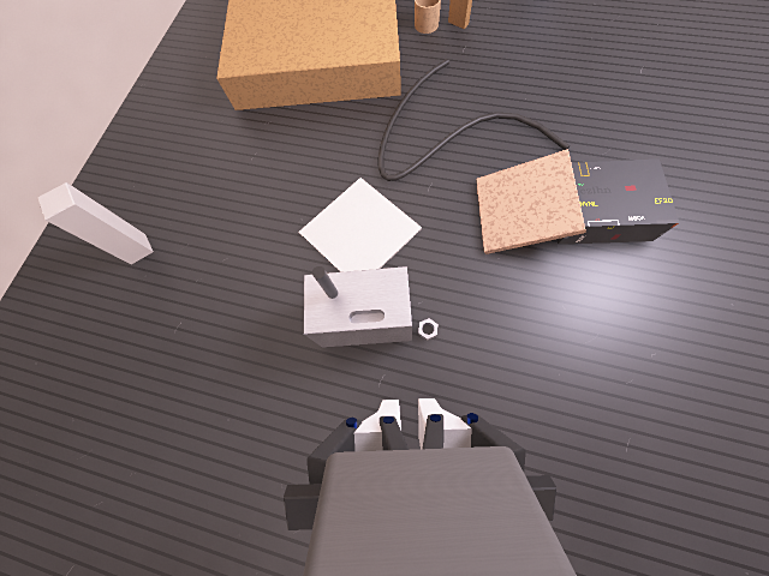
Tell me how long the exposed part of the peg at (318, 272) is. 4.3 centimetres
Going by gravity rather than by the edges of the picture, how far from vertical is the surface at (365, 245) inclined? 90°
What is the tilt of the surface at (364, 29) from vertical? 90°
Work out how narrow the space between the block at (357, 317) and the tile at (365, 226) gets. 0.6 centimetres
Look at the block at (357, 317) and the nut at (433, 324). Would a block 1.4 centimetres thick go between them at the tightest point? No
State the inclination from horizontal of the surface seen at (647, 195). 0°
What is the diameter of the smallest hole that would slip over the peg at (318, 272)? 0.9 centimetres
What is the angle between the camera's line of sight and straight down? 19°
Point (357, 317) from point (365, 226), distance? 11.5 centimetres
